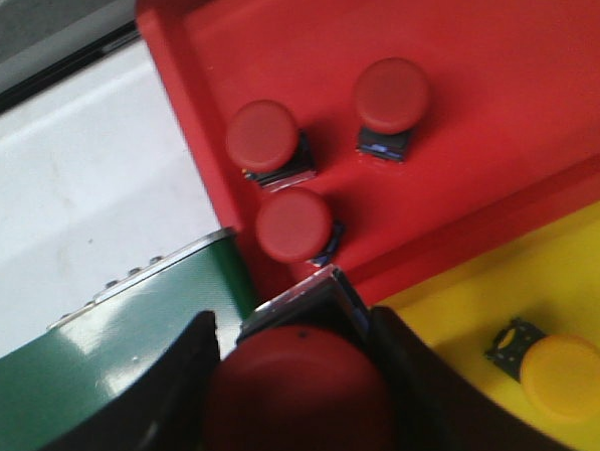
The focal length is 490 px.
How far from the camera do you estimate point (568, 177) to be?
28.6 cm

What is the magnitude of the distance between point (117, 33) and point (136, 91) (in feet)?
0.144

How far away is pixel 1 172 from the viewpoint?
36.3cm

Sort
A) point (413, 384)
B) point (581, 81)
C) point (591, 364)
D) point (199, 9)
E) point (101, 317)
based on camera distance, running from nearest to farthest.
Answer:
1. point (413, 384)
2. point (591, 364)
3. point (101, 317)
4. point (581, 81)
5. point (199, 9)

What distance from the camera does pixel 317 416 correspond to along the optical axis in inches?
3.46

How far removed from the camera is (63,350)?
0.877ft

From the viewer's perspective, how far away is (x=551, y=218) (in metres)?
0.273

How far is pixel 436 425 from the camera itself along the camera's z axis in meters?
0.070

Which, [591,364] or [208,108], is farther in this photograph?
[208,108]

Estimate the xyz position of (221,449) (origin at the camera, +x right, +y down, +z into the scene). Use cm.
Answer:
(-1.4, 4.0, 9.0)

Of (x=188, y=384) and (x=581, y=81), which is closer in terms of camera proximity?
(x=188, y=384)

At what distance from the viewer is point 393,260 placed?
0.956 feet

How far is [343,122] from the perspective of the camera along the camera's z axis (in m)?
0.324

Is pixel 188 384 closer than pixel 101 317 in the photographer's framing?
Yes

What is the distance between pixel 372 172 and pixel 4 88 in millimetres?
271

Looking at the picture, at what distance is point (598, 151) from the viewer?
0.299m

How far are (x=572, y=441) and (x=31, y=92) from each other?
16.67 inches

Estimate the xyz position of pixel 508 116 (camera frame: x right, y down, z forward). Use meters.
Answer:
(0.129, -0.068, 0.309)

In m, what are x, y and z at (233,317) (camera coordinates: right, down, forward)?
(-0.034, 0.047, 0.255)

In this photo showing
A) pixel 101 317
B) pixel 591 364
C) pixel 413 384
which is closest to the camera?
pixel 413 384

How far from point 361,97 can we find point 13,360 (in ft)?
0.765

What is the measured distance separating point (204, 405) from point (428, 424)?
41 mm

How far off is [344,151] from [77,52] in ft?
0.682
